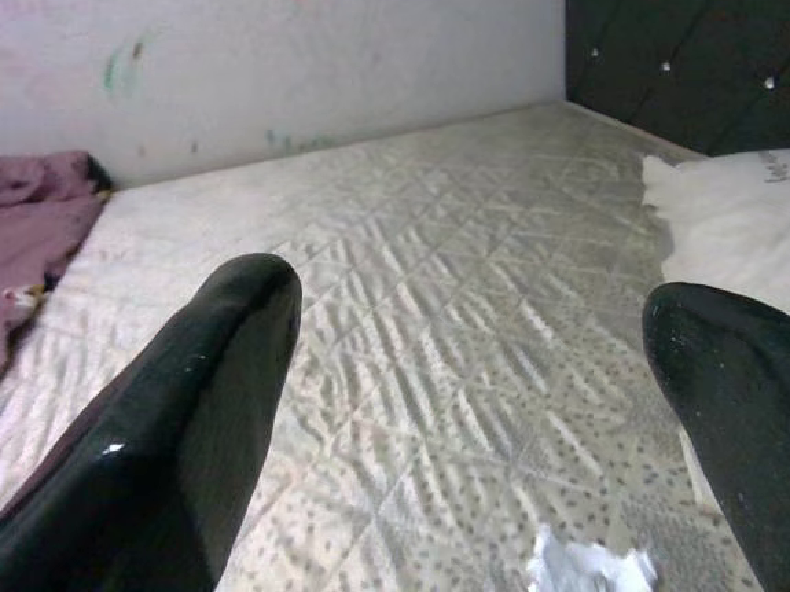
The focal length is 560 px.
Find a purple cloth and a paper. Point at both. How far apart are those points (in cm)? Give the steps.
Purple cloth: at (41, 206), depth ≈ 113.5 cm
Paper: at (590, 567), depth ≈ 42.6 cm
Offset in the image plane ≈ 99.8 cm
Depth offset = 113.5 − 42.6 = 70.9 cm
Distance = √(offset in the image plane² + depth offset²) = √(99.8² + 70.9²) = 122.4 cm
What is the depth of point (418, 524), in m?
0.49
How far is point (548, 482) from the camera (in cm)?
51.3
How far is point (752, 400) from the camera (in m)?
0.07
